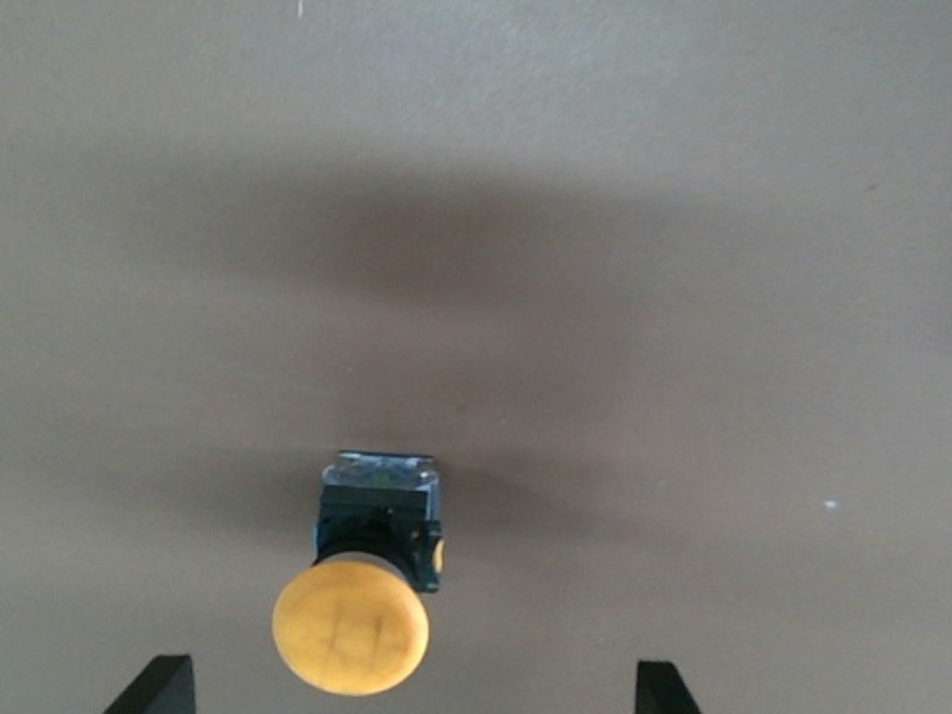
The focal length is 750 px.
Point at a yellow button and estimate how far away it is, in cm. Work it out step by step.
Location: (348, 617)
Endpoints: (281, 593), (420, 663)
Apparent size = sqrt((420 - 281)**2 + (663 - 593)**2) = 156 px
Physical size ~ 3.9 cm
Distance from the camera = focal length * physical size / apparent size = 750 * 3.9 / 156 = 18.8 cm
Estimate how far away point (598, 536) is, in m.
0.27
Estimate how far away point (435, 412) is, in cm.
24.8
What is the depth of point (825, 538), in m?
0.27
